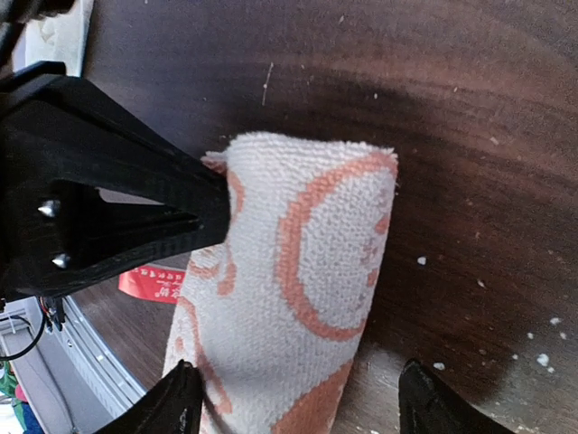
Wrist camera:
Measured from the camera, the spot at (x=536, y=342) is 3.0 in away.
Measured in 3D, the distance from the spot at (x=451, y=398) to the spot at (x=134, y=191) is 4.0 in.
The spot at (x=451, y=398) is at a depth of 2.5 in.
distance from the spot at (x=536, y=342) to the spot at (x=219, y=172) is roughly 4.9 in
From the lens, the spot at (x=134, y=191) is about 3.0 in away.
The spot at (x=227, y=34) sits 4.9 in from the camera.
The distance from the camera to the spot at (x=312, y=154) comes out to 3.0 in.
